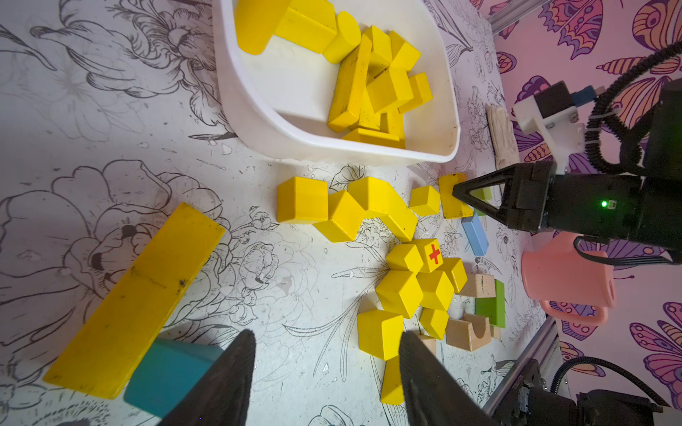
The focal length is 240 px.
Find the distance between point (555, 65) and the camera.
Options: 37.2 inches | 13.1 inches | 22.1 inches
22.1 inches
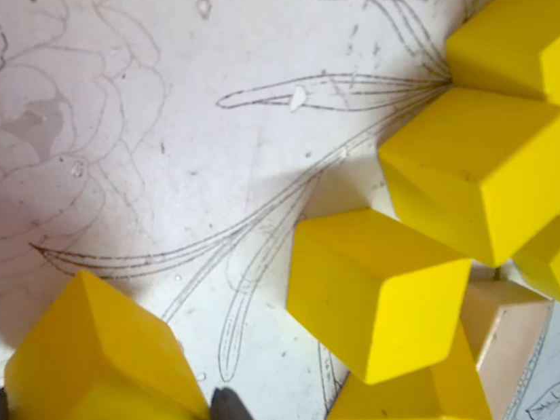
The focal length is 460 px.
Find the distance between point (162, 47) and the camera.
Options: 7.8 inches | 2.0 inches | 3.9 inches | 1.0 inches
3.9 inches
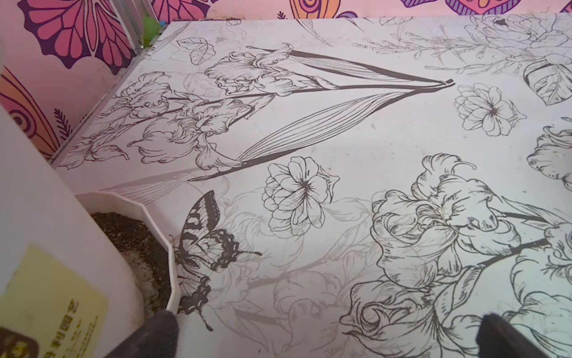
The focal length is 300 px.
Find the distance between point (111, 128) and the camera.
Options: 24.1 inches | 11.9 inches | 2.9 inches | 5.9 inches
11.9 inches
